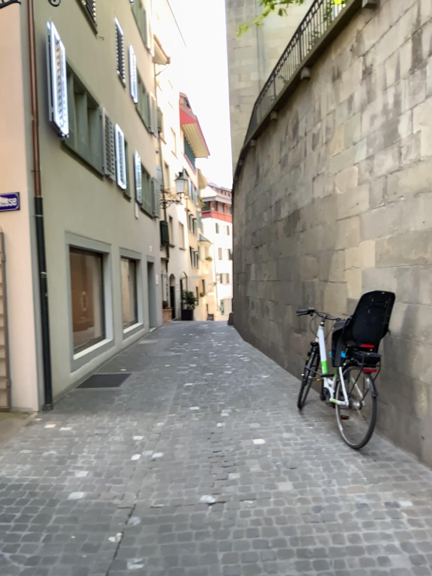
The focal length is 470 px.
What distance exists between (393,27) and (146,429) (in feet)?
14.1

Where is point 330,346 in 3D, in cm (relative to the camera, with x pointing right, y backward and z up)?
(110, -457, -58)

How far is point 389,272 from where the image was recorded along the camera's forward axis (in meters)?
4.04

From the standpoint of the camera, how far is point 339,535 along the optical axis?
271cm

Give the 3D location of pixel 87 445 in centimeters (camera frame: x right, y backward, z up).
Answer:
(-117, -428, -145)

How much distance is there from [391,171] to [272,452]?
8.44 feet

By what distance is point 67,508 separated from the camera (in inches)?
126

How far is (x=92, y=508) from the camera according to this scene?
320 centimetres

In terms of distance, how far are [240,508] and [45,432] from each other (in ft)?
7.80

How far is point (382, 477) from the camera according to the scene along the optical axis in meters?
3.36

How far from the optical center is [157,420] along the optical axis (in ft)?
16.3

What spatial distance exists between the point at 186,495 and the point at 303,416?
1.84 metres

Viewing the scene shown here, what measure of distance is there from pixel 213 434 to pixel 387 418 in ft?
5.17

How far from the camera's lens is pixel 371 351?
4.00 metres

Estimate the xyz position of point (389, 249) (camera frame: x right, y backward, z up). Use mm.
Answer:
(1470, -4027, 312)

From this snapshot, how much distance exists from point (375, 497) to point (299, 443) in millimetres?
1054

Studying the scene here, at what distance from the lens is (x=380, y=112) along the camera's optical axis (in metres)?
4.22

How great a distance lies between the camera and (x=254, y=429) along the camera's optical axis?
4.52 meters
